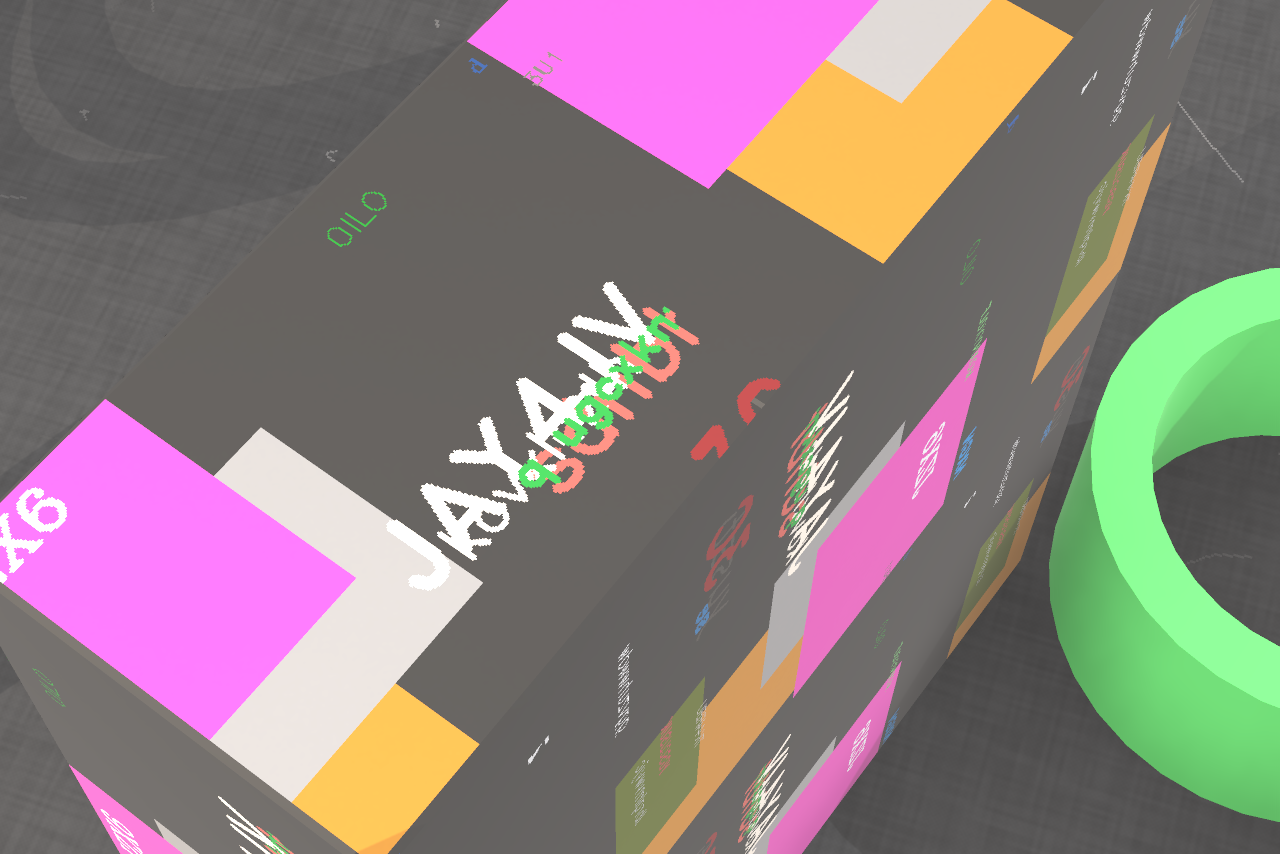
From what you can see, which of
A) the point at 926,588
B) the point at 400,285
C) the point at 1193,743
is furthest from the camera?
the point at 1193,743

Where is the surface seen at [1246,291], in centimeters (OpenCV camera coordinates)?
(11.9, -2.7, 44.4)

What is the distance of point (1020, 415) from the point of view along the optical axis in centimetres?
37.0

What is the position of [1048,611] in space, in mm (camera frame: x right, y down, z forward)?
(83, 38, 462)

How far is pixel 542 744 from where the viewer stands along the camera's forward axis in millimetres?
235

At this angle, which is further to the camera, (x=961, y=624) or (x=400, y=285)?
(x=961, y=624)

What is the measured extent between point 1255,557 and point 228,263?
0.230 meters

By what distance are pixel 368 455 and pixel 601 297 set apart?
3.1 centimetres

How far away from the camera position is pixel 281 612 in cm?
22.6

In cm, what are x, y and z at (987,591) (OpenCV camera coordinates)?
(6.9, 3.3, 45.2)

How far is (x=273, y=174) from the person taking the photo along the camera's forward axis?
51.5 cm

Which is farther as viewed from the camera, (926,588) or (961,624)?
(961,624)

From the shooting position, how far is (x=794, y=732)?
0.356m

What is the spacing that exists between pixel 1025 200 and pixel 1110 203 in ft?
0.176

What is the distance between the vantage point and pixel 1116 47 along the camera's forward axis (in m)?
0.281

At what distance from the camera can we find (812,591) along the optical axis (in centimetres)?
30.8

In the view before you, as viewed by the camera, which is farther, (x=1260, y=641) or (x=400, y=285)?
(x=1260, y=641)

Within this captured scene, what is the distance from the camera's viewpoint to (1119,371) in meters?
0.435

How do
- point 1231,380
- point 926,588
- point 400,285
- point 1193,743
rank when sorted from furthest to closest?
point 1231,380, point 1193,743, point 926,588, point 400,285

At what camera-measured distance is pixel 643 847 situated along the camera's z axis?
307 millimetres

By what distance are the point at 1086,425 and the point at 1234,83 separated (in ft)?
0.335

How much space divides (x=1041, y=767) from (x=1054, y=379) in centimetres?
10.1
